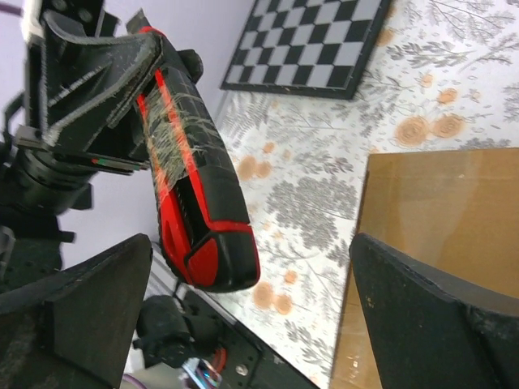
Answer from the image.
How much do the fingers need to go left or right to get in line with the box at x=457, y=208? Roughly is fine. Should be 14 cm right.
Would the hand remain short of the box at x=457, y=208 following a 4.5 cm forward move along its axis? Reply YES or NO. YES
